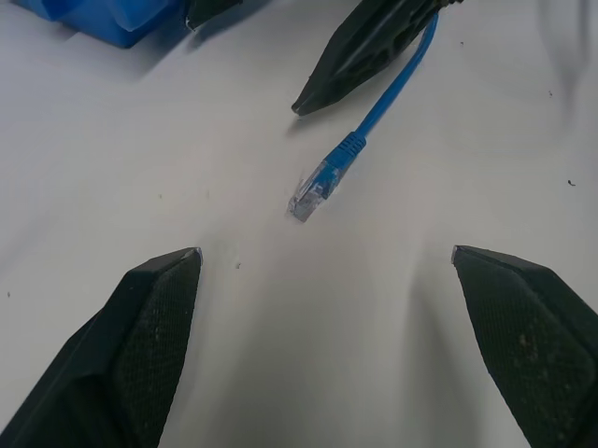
pixel (259, 217) z distance from camera: 12.8 cm
farther object (pixel (574, 35) | pixel (415, 393)): pixel (574, 35)
pixel (273, 178) distance to camera: 13.6 cm
